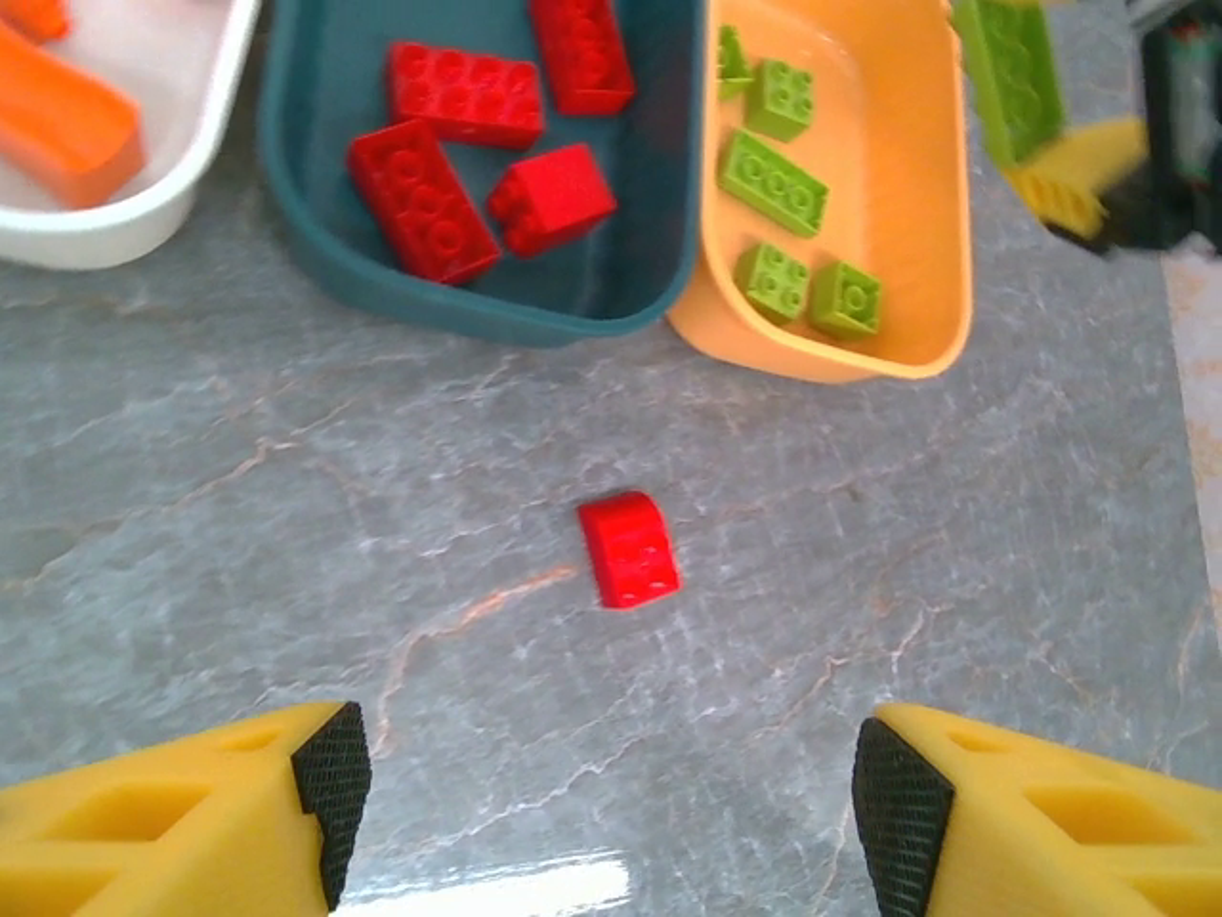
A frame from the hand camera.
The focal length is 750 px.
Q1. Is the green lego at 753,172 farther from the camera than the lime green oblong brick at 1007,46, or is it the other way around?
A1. green lego

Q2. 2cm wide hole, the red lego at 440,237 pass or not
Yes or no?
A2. no

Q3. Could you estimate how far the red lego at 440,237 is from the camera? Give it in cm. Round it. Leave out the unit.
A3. 30

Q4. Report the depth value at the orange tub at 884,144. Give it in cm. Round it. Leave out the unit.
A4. 44

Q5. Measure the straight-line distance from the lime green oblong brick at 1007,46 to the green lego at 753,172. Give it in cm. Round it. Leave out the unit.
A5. 15

